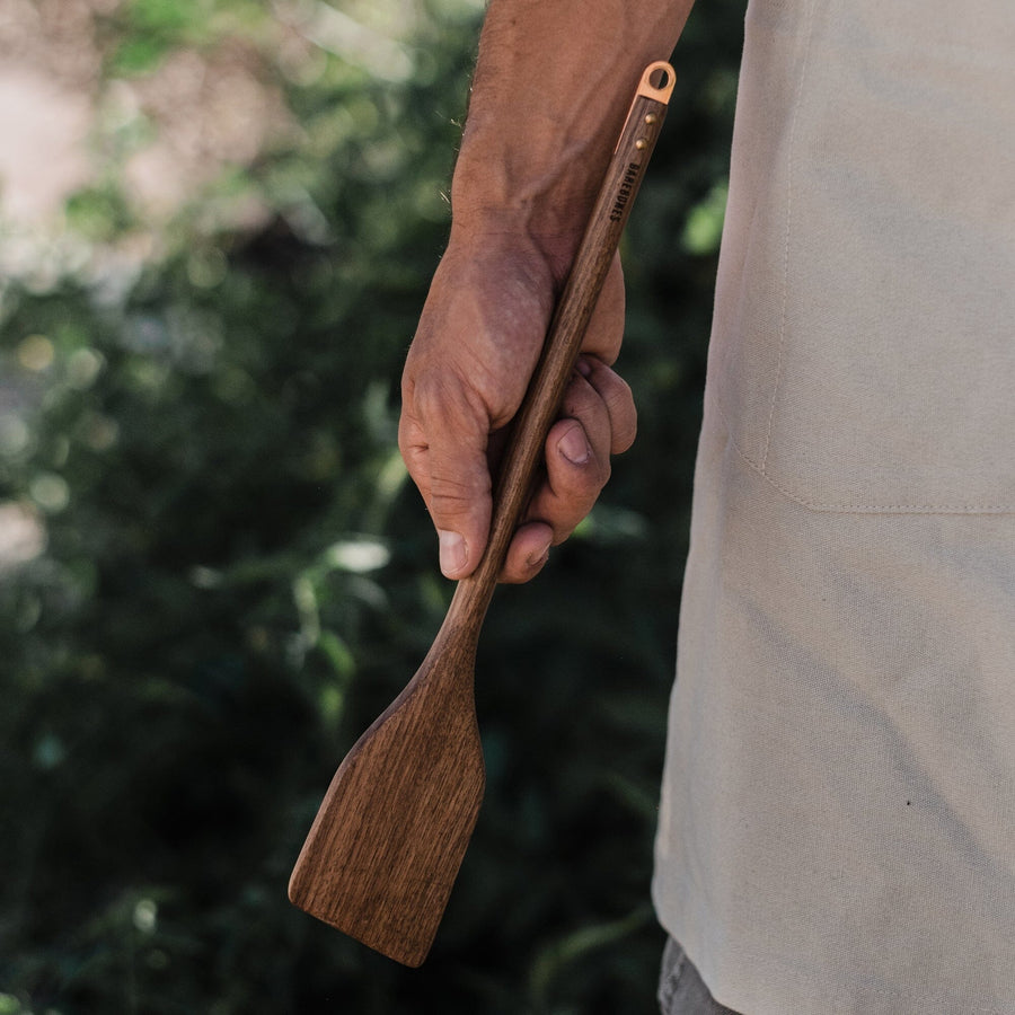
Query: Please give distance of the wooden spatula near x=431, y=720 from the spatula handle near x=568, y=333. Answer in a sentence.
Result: The actual distance between the wooden spatula near x=431, y=720 and the spatula handle near x=568, y=333 is close to 145 millimeters.
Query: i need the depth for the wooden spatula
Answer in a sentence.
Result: The camera is separated from the wooden spatula by 660 millimeters.
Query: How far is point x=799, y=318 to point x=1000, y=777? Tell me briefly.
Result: Point x=799, y=318 and point x=1000, y=777 are 167 millimeters apart.
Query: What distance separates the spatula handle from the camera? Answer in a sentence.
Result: The photo places the spatula handle at a depth of 653 millimeters.
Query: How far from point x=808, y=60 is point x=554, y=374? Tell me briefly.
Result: From point x=554, y=374 to point x=808, y=60 it is 137 millimeters.
